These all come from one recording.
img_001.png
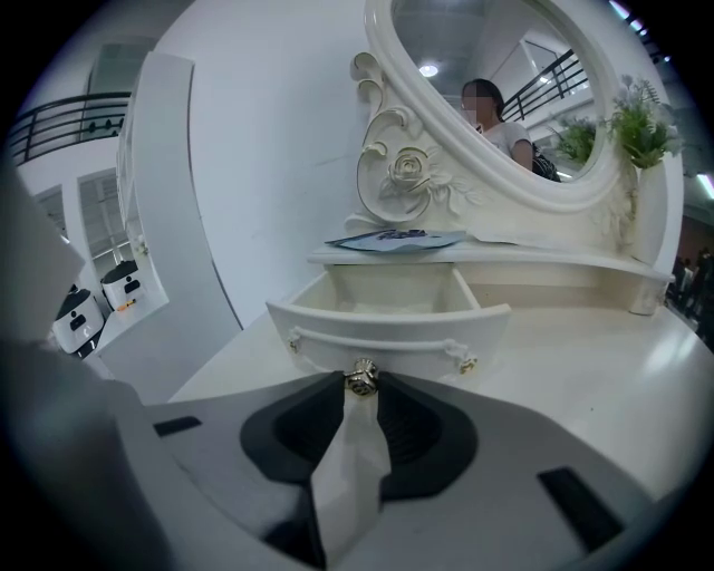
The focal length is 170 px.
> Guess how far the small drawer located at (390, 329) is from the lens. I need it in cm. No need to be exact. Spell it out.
ten centimetres
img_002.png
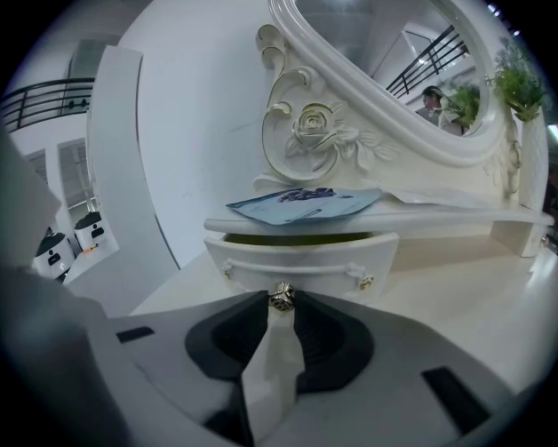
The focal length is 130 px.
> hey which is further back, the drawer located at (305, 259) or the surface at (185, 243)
the surface at (185, 243)
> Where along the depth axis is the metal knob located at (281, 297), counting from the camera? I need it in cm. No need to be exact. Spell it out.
ten centimetres
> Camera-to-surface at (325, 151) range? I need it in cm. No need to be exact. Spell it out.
seventeen centimetres
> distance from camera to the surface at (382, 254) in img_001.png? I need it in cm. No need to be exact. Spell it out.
fifteen centimetres
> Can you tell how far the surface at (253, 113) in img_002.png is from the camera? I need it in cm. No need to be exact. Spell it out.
twenty-five centimetres
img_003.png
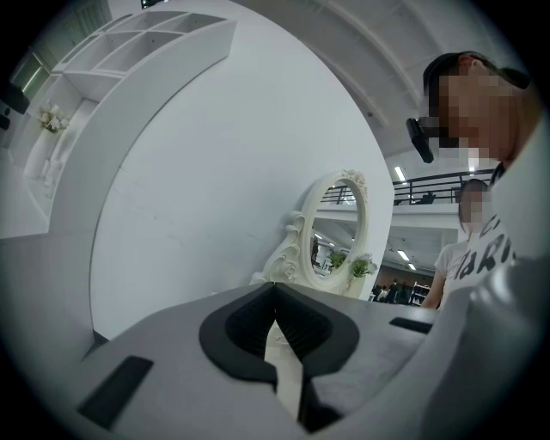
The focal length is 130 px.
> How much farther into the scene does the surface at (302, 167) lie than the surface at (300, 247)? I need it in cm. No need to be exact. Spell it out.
eight centimetres
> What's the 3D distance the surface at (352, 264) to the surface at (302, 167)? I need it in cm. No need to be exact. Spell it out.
sixty-two centimetres
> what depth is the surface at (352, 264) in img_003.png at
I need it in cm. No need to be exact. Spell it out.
sixty-eight centimetres
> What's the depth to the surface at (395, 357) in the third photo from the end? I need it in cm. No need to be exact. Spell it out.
ten centimetres
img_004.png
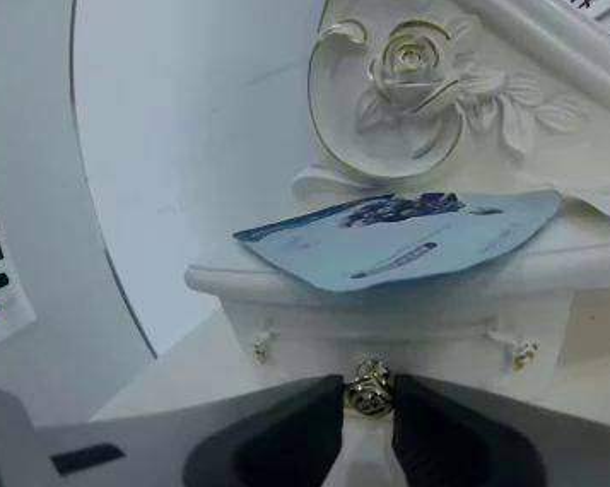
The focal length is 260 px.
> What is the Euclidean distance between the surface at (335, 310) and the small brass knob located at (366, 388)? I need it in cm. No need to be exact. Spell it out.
four centimetres
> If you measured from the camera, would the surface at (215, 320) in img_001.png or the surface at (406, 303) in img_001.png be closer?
the surface at (406, 303) in img_001.png
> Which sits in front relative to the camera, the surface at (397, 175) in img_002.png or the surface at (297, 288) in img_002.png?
the surface at (297, 288) in img_002.png
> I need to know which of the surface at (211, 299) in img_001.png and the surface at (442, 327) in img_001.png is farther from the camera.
the surface at (211, 299) in img_001.png
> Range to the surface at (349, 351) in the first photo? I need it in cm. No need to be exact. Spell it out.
eleven centimetres
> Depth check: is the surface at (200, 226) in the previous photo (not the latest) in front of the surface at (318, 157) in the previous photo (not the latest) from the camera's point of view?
yes
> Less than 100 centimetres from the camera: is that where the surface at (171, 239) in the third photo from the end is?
yes
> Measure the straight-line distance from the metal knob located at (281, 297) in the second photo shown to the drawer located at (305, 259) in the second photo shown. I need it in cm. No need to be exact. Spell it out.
four centimetres
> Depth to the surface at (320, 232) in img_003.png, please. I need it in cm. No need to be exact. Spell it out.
sixty-eight centimetres
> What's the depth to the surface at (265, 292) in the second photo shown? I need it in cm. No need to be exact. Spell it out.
ten centimetres
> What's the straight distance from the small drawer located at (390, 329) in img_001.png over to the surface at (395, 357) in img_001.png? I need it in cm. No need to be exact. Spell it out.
two centimetres
